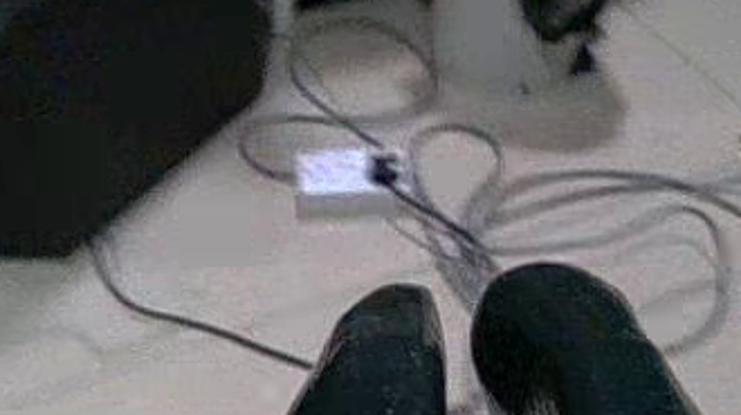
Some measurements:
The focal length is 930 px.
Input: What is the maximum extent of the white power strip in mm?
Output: 130 mm
